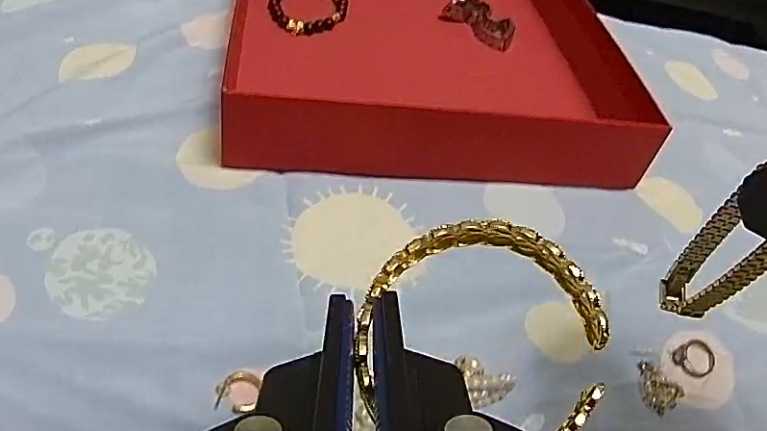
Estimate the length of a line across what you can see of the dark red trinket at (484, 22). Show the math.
Real size ~ 5.5 cm
Opposite edges: (449, 1), (512, 39)
Size in the image = sqrt((512 - 449)**2 + (39 - 1)**2) = 74 px
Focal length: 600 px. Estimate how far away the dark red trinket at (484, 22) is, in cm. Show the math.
Distance from the camera = focal length * real size / size in the image = 600 * 5.5 / 74 = 44.6 cm
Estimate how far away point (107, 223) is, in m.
0.259
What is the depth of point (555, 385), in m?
0.237
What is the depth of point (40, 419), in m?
0.189
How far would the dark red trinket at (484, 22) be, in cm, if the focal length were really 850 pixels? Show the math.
Distance from the camera = focal length * real size / size in the image = 850 * 5.5 / 74 = 63.2 cm
